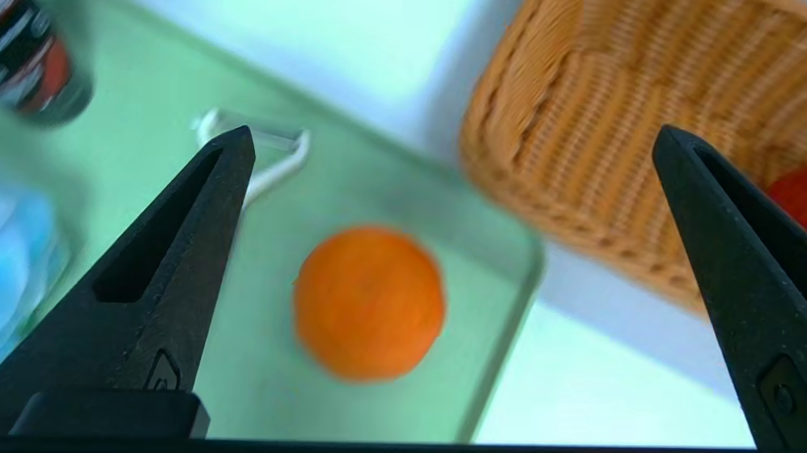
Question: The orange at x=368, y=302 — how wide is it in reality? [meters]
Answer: ~0.068 m

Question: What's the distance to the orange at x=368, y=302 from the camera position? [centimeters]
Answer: ~22.1 cm

